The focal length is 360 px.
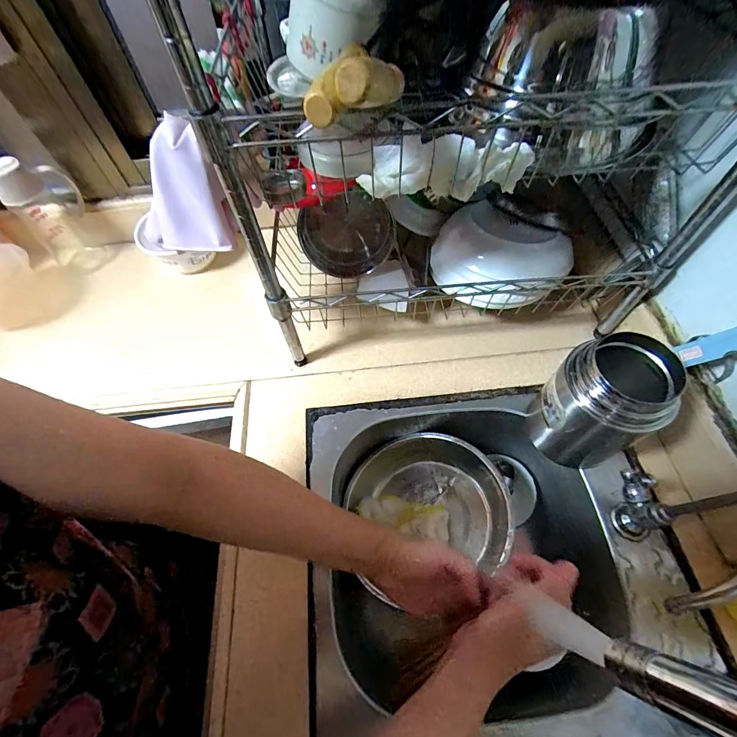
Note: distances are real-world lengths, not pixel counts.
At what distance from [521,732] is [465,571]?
0.185 metres

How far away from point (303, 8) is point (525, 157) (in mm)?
268

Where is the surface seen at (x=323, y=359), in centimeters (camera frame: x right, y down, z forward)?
(-7.0, -1.5, 56.9)

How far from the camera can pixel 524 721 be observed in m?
0.357

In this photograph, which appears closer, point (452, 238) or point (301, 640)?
point (301, 640)

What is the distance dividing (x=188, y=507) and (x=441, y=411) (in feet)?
1.132

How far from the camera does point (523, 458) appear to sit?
581mm

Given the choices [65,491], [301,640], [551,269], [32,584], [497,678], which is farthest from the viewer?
[551,269]

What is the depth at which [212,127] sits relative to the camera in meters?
0.285

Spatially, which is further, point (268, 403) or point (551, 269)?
point (268, 403)

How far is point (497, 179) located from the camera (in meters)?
0.337

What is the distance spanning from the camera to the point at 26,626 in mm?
173

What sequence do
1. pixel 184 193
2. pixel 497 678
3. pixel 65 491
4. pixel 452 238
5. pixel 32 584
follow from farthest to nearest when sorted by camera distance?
pixel 452 238, pixel 184 193, pixel 497 678, pixel 65 491, pixel 32 584

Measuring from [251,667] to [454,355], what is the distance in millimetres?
455

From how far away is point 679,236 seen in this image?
0.405 m

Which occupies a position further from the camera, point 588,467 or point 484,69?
point 588,467

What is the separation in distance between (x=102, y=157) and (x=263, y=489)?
0.673 metres

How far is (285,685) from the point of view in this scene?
1.231 feet

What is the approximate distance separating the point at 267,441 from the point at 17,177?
21.21 inches

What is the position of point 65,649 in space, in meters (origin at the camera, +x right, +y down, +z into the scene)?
(-0.157, 0.146, 0.189)

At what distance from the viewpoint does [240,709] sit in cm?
36.8

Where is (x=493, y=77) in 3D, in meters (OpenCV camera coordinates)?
(0.126, -0.294, 0.368)

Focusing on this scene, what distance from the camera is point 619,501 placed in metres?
0.449
